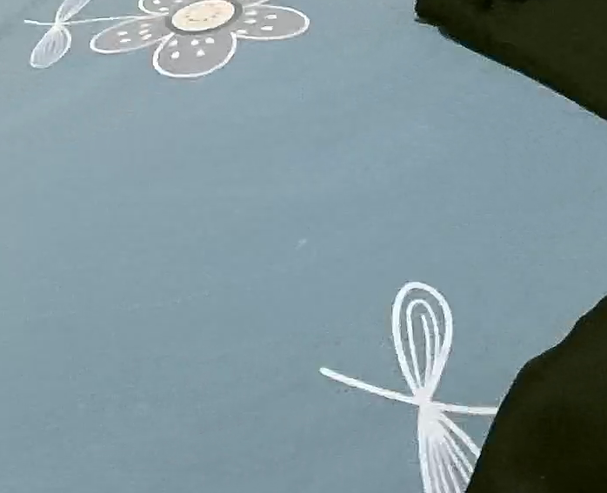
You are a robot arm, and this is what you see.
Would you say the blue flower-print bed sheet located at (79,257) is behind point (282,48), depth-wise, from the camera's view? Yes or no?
no
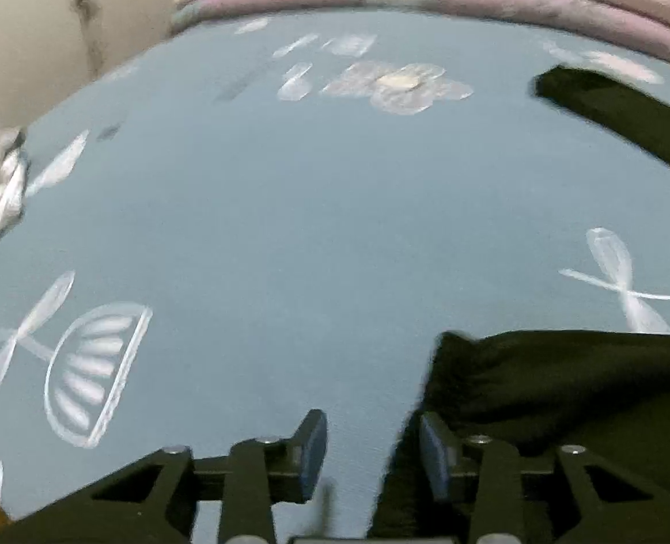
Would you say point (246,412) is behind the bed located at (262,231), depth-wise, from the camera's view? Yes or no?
no
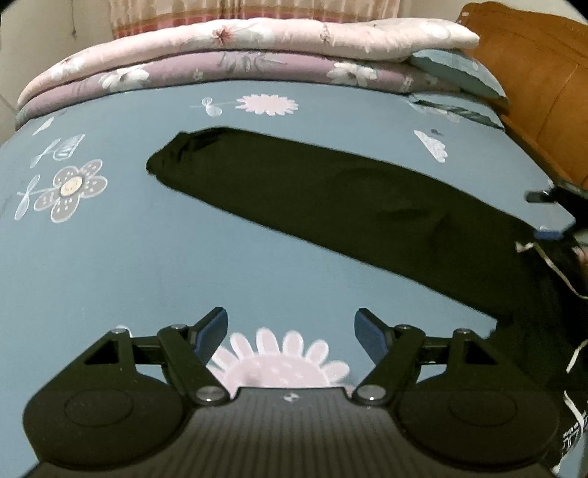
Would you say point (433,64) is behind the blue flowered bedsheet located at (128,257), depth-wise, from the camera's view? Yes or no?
yes
